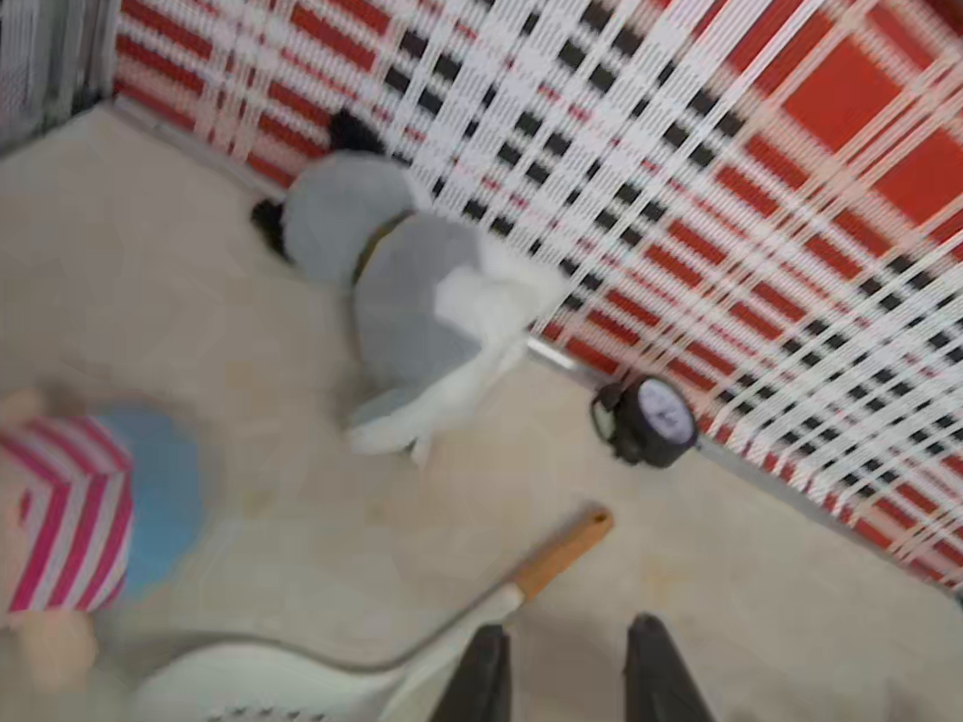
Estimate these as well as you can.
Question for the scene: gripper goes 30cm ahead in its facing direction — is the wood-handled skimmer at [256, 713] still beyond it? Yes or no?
No.
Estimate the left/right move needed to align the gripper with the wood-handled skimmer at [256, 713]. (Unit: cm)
15.7cm to the left.
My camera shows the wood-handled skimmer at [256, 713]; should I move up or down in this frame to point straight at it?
Down.
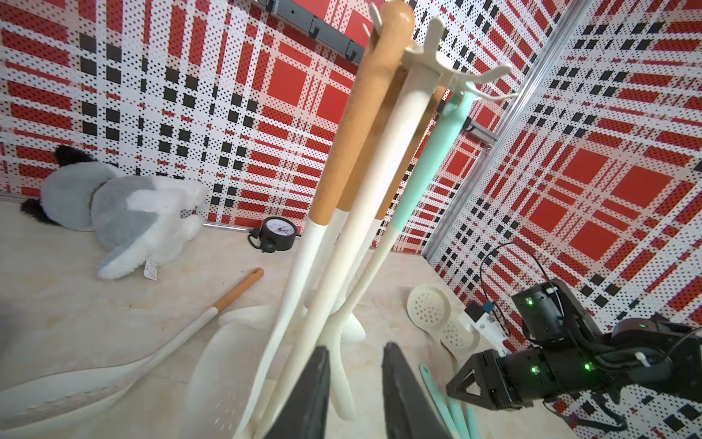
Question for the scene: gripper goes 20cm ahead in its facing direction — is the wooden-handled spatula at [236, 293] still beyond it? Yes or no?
Yes.
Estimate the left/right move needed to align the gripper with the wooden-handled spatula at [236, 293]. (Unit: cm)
21.1cm to the left.
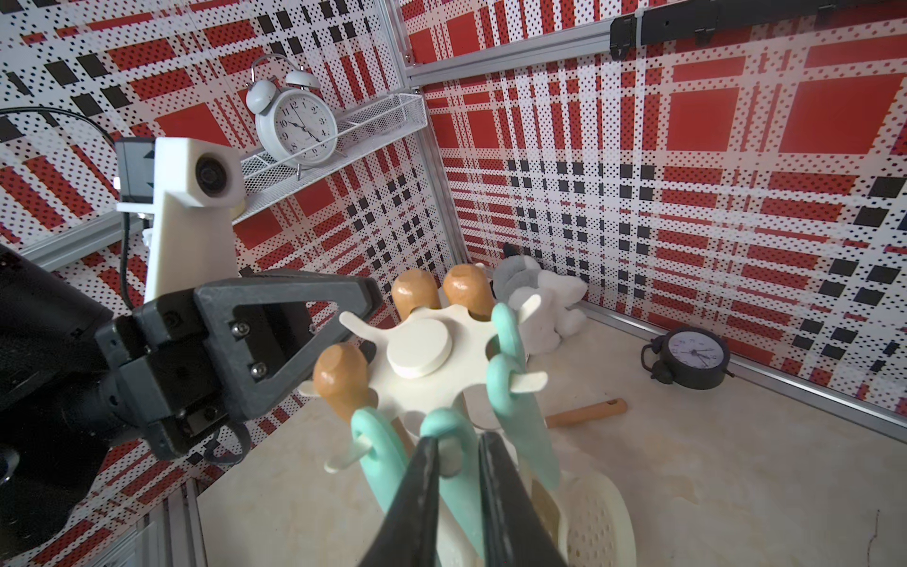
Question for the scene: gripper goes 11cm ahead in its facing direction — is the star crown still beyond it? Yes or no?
No.
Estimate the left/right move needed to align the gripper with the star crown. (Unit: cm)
1.6cm to the left.
